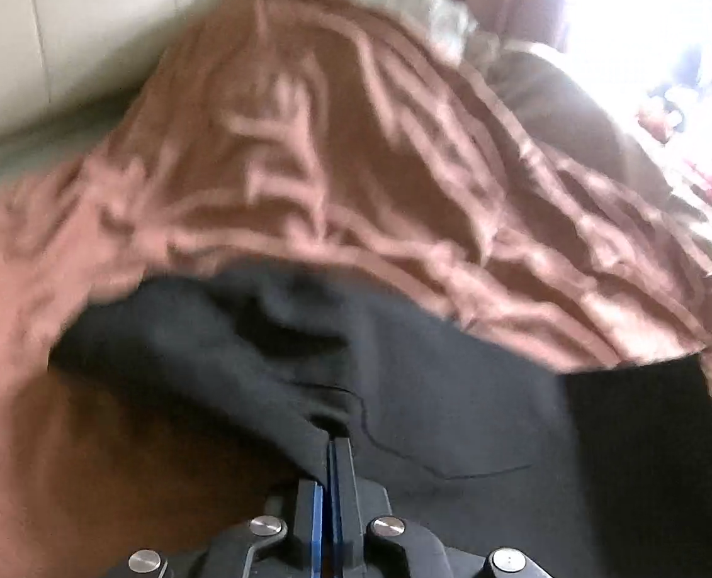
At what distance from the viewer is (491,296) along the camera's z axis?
297 mm

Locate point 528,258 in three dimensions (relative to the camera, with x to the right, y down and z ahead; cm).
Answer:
(16.3, -3.2, 33.9)

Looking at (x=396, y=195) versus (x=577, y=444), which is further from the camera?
(x=396, y=195)

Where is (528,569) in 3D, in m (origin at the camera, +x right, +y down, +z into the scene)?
(0.039, 0.057, 0.060)

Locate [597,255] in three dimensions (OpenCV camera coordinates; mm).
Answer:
(300, -52, 412)

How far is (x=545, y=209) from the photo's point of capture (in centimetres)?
40.6

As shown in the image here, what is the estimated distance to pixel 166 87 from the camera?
354mm

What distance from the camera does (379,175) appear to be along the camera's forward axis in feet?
1.101

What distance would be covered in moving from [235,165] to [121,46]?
0.303m

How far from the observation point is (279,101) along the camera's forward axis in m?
0.327

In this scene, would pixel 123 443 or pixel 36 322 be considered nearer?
pixel 123 443

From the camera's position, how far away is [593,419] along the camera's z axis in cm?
20.1

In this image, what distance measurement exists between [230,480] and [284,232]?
177 millimetres

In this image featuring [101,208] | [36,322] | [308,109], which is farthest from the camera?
[308,109]

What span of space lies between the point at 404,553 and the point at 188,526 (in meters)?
0.093

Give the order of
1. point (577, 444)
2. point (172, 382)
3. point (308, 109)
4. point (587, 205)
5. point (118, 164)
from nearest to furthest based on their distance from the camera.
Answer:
point (172, 382) < point (577, 444) < point (118, 164) < point (308, 109) < point (587, 205)

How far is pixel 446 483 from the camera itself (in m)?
0.150

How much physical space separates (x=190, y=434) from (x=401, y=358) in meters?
0.102

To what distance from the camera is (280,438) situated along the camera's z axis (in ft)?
0.366

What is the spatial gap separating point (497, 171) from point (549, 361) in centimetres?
24.3

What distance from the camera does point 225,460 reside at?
13.7 centimetres

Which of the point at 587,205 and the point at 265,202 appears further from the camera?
the point at 587,205

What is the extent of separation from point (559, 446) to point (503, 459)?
0.050 meters
